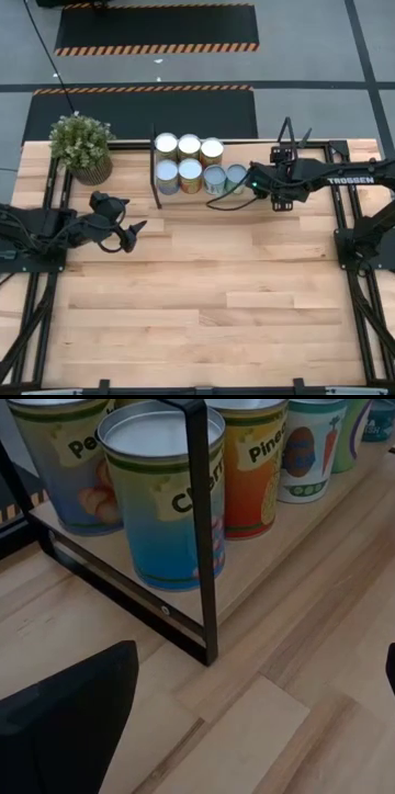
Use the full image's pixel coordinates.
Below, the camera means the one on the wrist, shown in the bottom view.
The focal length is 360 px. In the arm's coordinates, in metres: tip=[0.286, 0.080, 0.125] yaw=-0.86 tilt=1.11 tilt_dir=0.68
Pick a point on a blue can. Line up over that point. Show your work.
Blue can: pixel (163, 488)
Spot straight below the gripper: (241, 792)
Offset right in the picture: about -0.047 m
Offset up in the picture: about 0.106 m
Picture right, in the arm's axes = (cos(yaw), sin(yaw)) = (cos(-0.86), sin(-0.86)) = (0.652, -0.758)
Picture up, in the arm's axes = (-sin(yaw), cos(yaw)) = (0.758, 0.652)
Move = offset right * picture right + offset up * picture up = -0.047 * (0.652, -0.758) + 0.106 * (0.758, 0.652) = (0.050, 0.105) m
Goal = tip + move = (0.286, 0.080) + (0.050, 0.105) = (0.336, 0.185) m
Length of the move = sqrt(0.050^2 + 0.105^2) = 0.116 m
Lined up to begin with (within 0.02 m)? 0.116 >= 0.02, so no
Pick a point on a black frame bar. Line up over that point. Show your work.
Black frame bar: pixel (199, 520)
Spot straight below the gripper: (241, 792)
Offset right in the picture: about -0.027 m
Offset up in the picture: about 0.076 m
Picture right, in the arm's axes = (cos(yaw), sin(yaw)) = (cos(-0.86), sin(-0.86)) = (0.652, -0.758)
Picture up, in the arm's axes = (-sin(yaw), cos(yaw)) = (0.758, 0.652)
Move = offset right * picture right + offset up * picture up = -0.027 * (0.652, -0.758) + 0.076 * (0.758, 0.652) = (0.040, 0.070) m
Goal = tip + move = (0.286, 0.080) + (0.040, 0.070) = (0.326, 0.150) m
Length of the move = sqrt(0.040^2 + 0.070^2) = 0.081 m
Lined up to begin with (within 0.02 m)? 0.081 >= 0.02, so no
